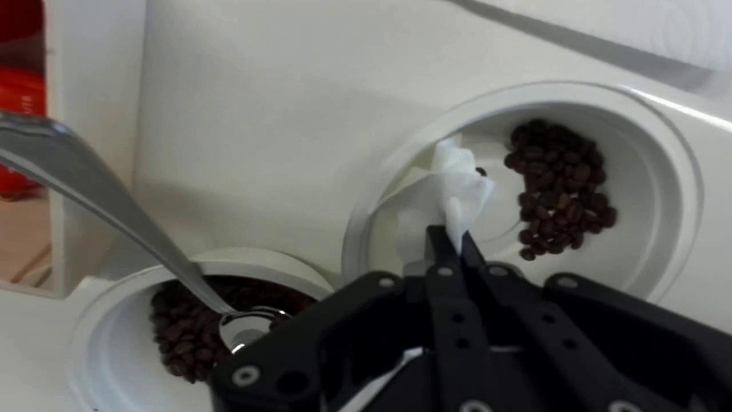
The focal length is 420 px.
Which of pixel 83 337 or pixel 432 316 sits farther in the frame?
pixel 83 337

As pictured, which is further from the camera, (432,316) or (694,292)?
(694,292)

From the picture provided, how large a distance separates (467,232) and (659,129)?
0.100 meters

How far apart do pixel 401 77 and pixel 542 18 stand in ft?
0.210

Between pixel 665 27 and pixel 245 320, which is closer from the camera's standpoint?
pixel 665 27

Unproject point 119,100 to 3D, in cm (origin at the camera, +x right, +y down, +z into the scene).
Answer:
(-10.6, -4.6, 17.9)

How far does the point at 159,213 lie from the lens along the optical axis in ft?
0.742

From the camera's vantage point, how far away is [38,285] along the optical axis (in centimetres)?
17.5

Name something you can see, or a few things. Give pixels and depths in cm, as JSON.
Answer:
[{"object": "metal spoon", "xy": [115, 200], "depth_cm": 13.9}, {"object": "beans", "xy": [557, 189], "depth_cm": 22.2}, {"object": "crumpled white paper towel", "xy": [457, 186], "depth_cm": 16.9}, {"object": "smaller bowl", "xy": [103, 344], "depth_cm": 21.6}]

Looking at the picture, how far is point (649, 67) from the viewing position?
199mm

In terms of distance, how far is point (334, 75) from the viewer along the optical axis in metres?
0.194

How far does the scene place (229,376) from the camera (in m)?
0.085

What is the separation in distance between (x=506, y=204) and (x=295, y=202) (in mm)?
115

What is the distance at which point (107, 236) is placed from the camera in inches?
8.14

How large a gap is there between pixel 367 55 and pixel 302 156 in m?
0.059

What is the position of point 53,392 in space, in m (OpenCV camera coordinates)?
(-0.217, 0.128, 0.290)

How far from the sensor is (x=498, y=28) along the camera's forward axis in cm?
18.7

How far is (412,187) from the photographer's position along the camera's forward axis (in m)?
0.177
